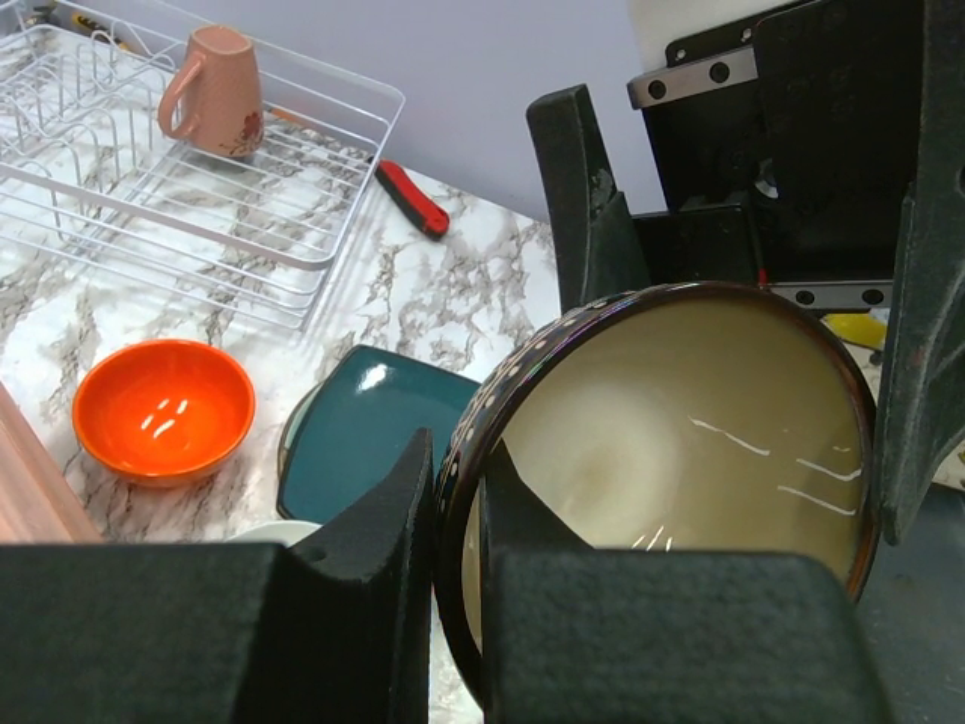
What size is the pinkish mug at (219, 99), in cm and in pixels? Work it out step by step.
Real span ≈ 12.1 cm
Edge pixels: (199, 149), (246, 36)
Span in the image = sqrt((246 - 199)^2 + (149 - 36)^2) = 122 px
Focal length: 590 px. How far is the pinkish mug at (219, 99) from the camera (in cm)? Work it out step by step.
Distance = focal length * real span / span in the image = 590 * 12.1 / 122 = 58.5 cm
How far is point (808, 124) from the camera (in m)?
0.163
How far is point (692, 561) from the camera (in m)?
0.033
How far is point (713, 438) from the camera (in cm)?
15.8
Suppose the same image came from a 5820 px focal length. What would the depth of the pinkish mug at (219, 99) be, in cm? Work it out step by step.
Distance = focal length * real span / span in the image = 5820 * 12.1 / 122 = 577.2 cm
